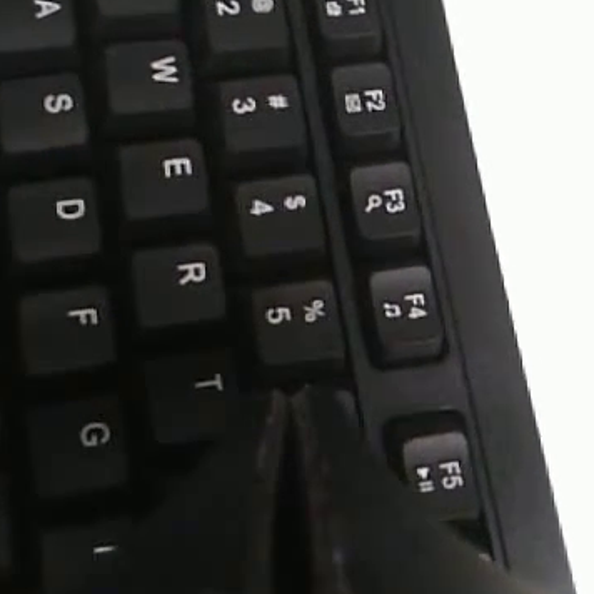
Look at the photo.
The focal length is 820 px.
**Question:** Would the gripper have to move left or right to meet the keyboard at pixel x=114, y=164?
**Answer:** left

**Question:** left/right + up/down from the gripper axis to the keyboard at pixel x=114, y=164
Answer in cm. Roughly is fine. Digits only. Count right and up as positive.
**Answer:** (-3, 4)

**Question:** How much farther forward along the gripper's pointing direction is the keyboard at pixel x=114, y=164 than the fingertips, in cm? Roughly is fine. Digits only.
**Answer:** 4

